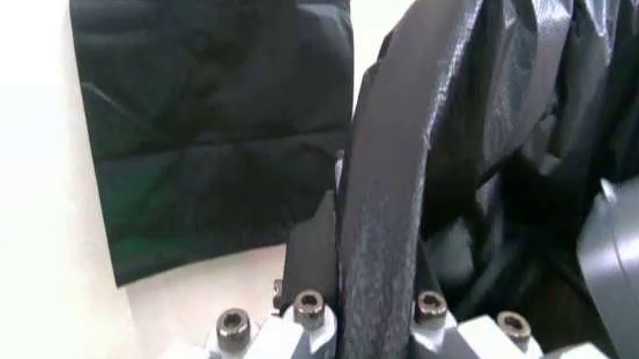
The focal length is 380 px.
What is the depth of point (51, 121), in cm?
38.2
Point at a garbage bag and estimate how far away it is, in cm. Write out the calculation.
Position in the image: (213, 39)
Opposite edges: (85, 114), (352, 76)
Apparent size = sqrt((352 - 85)^2 + (114 - 76)^2) = 270 px
Physical size: about 30.3 cm
Depth = focal length * physical size / apparent size = 380 * 30.3 / 270 = 42.6 cm
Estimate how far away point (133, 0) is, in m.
0.358
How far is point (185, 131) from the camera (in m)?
0.419
